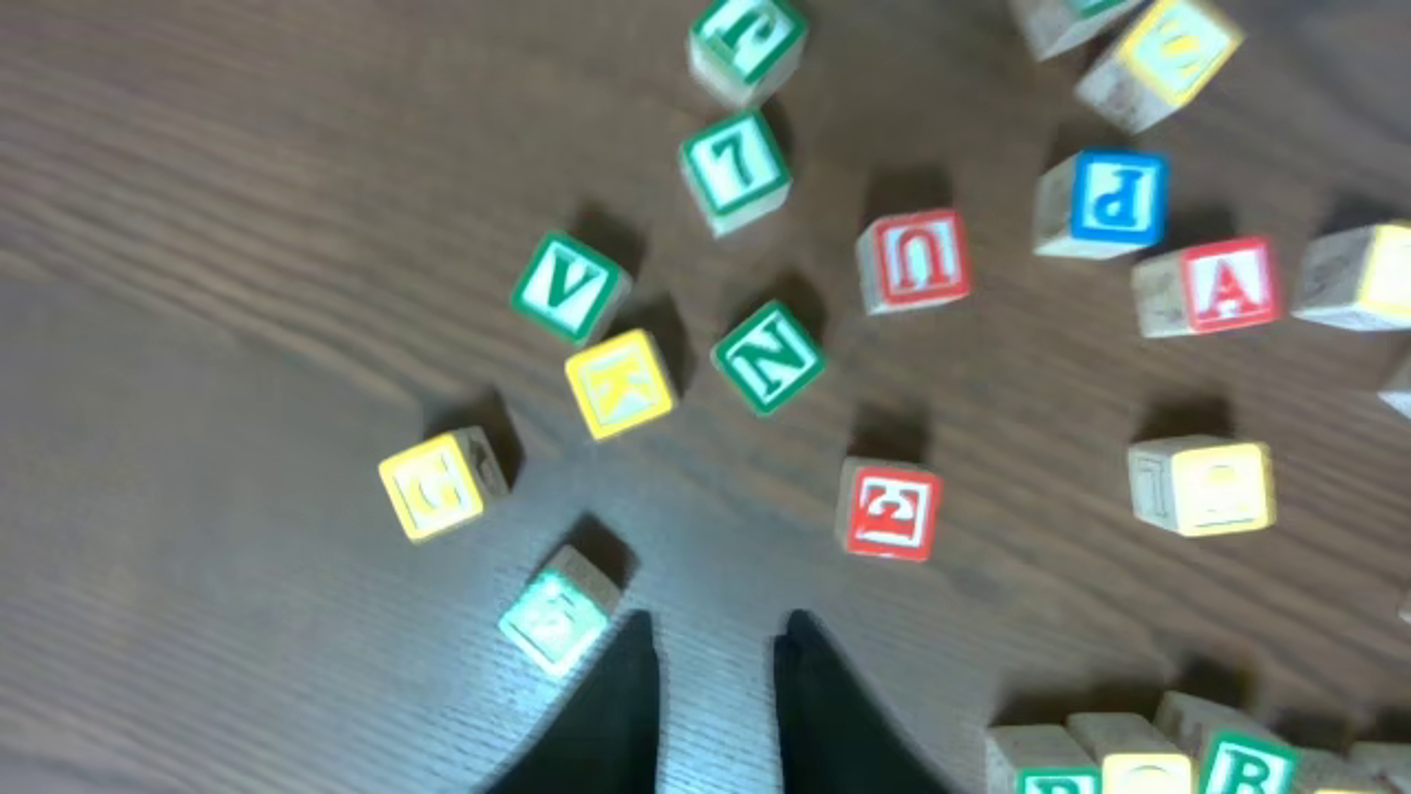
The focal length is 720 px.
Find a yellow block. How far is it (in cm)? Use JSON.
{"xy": [620, 382], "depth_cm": 24.8}
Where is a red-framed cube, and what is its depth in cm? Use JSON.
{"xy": [913, 256], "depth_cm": 24.4}
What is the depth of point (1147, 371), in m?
0.272
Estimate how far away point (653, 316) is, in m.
0.277
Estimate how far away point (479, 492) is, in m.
0.253
